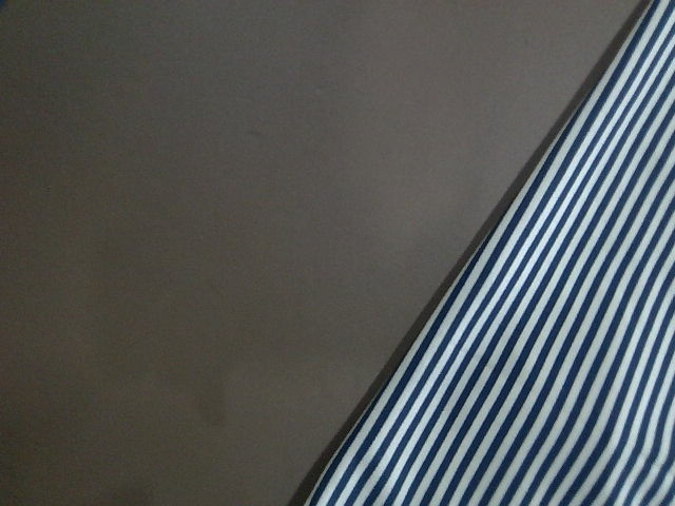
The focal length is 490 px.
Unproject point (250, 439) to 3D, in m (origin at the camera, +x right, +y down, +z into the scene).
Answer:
(-0.036, 0.075, 0.200)

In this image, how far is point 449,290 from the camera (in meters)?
0.21

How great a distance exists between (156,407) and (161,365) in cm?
1.7

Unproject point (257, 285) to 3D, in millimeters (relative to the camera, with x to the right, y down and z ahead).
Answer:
(-34, 12, 206)

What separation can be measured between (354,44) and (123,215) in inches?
4.93

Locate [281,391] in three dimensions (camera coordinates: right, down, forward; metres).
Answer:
(-0.023, 0.056, 0.202)

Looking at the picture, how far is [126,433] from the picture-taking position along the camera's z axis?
0.656ft

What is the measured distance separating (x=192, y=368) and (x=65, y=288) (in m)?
0.06

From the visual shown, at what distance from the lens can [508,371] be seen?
7.92 inches

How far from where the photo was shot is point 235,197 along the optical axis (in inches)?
8.26

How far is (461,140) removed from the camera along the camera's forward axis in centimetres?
21.3

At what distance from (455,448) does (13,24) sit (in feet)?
0.87

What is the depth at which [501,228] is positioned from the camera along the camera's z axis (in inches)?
8.17

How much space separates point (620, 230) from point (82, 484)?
0.807 ft

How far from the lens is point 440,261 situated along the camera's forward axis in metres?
0.21

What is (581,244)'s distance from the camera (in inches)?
8.14

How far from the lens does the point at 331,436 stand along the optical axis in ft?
0.66

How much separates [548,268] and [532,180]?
38 mm
